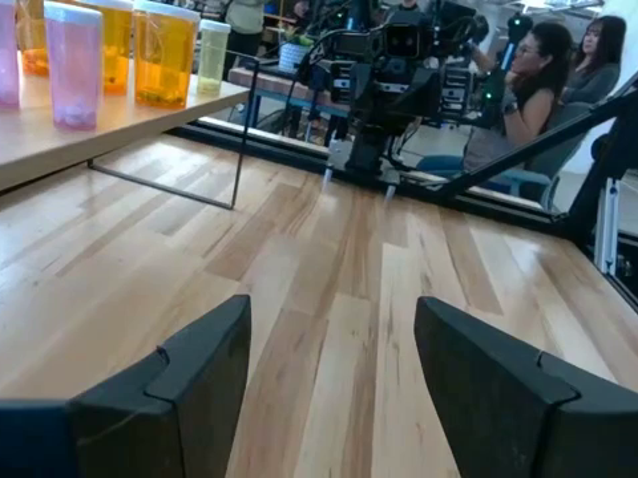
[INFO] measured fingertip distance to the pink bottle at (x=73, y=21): 21 cm.
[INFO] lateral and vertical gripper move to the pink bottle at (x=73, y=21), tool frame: 13 cm to the left, then 9 cm up.
